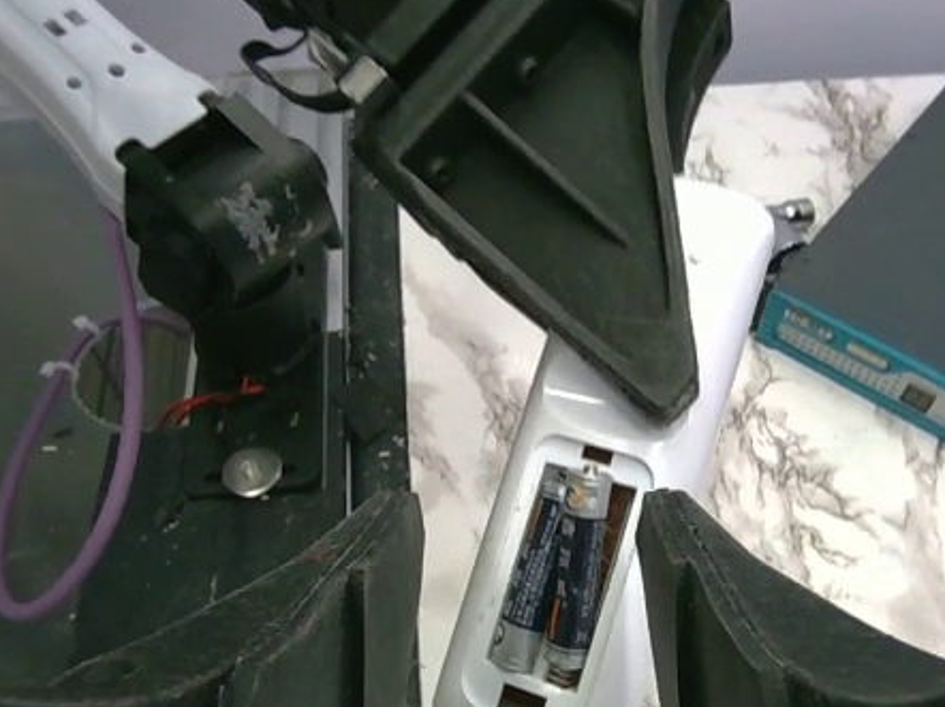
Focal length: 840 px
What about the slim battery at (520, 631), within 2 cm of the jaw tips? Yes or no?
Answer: no
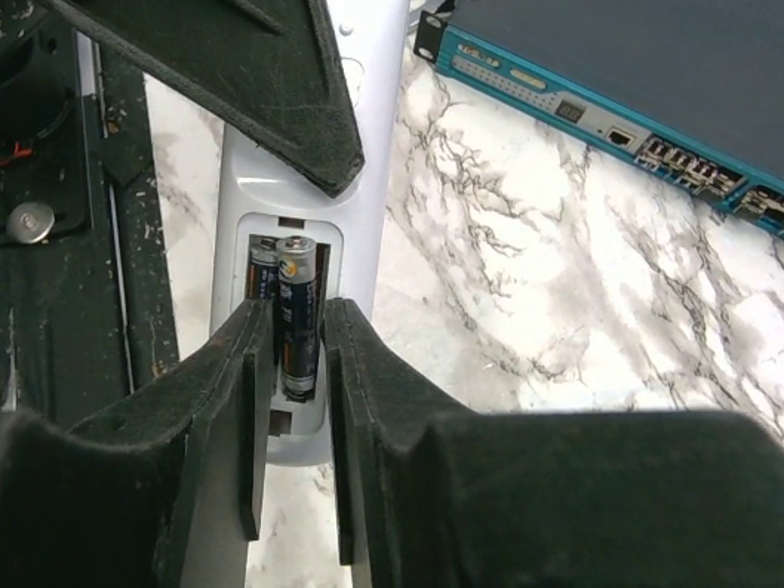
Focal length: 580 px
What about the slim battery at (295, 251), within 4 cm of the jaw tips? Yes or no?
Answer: yes
